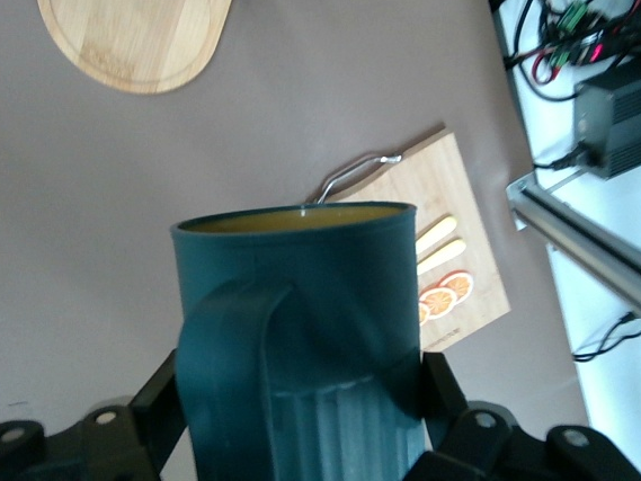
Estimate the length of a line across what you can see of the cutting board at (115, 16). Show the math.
Real size ≈ 14.0 cm
Opposite edges: (43, 16), (225, 16)
Size in pixels = 225 - 43 = 182 px
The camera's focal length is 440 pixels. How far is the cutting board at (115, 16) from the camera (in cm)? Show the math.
Depth = focal length · real size / size in pixels = 440 · 14.0 / 182 = 33.8 cm
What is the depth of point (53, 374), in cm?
50.6
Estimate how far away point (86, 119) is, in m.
0.388
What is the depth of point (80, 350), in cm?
50.1
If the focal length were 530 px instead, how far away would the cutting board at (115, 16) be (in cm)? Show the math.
Depth = focal length · real size / size in pixels = 530 · 14.0 / 182 = 40.8 cm
